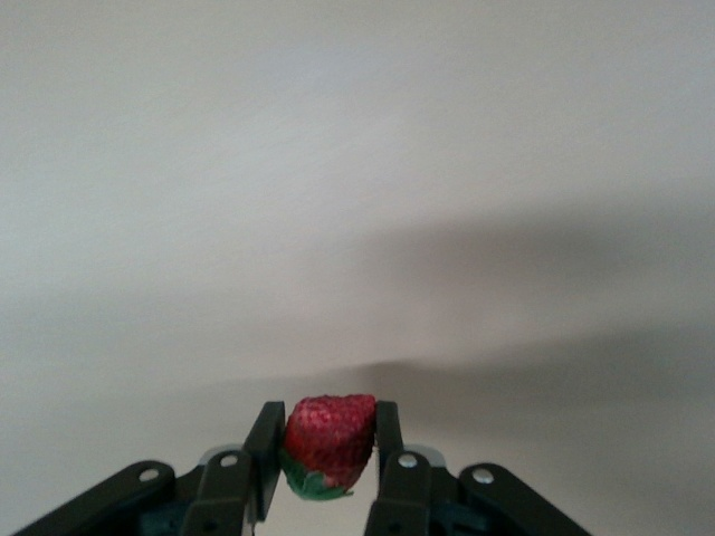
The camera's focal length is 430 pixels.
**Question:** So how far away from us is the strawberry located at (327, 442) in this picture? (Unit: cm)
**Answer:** 13.6 cm.

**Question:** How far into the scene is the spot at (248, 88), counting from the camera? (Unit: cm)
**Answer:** 18.9 cm.

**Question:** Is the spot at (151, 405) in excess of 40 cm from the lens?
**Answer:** No.

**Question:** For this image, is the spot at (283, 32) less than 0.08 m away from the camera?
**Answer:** No.

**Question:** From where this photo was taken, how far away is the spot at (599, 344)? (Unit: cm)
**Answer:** 18.4 cm.

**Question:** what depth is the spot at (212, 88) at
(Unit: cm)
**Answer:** 19.2 cm.

